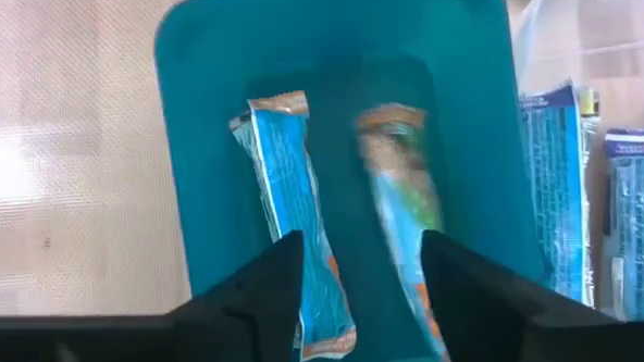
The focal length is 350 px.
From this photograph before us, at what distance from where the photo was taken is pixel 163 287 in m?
0.202

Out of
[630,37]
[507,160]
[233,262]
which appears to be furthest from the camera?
[630,37]

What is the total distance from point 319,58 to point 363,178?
0.068m

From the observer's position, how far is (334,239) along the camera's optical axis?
196mm

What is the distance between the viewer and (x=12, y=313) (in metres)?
0.204

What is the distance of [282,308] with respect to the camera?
0.253 feet

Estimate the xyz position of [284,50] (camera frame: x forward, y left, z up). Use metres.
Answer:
(0.175, 0.018, 0.064)

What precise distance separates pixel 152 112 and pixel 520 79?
206 millimetres

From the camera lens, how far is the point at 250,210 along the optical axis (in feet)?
0.635

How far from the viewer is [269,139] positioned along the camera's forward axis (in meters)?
0.172

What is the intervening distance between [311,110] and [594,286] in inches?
6.91

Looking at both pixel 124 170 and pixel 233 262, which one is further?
pixel 124 170

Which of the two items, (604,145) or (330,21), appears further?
(604,145)

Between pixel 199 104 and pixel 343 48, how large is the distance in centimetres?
7.7

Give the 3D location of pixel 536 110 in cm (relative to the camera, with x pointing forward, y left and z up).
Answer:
(17.6, -10.9, 3.6)

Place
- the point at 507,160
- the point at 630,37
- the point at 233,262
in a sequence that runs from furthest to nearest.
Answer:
the point at 630,37 > the point at 233,262 > the point at 507,160

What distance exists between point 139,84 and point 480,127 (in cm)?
18.5

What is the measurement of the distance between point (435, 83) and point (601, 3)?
10.0 cm

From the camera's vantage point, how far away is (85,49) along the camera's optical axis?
20.7 cm

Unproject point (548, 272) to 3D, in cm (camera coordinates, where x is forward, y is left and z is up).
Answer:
(16.9, -11.1, -4.5)

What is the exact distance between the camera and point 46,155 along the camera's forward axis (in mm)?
207

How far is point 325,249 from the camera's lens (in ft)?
0.594
